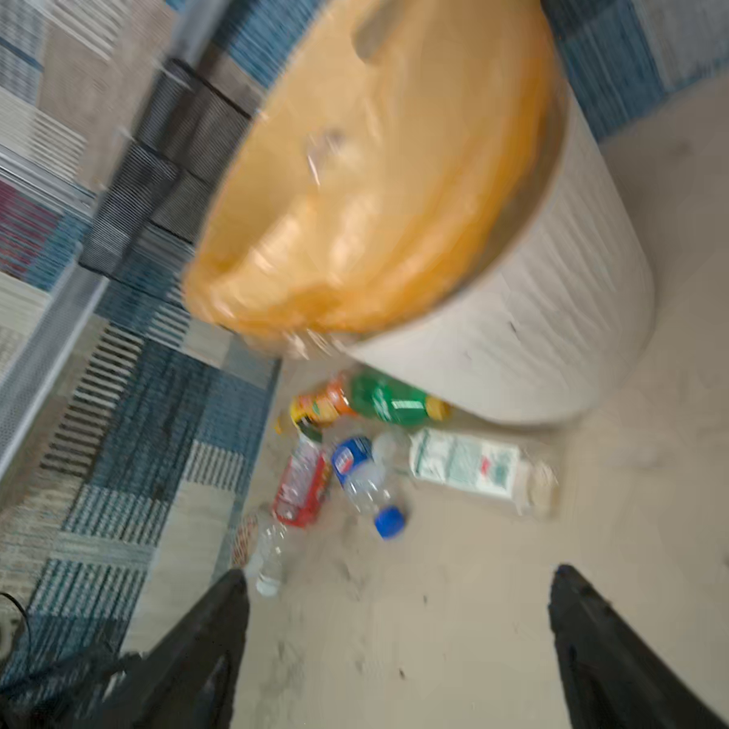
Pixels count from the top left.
Q1. How wide does the bottle at (365, 482) measure? I need it in inches.
A1. 1.9

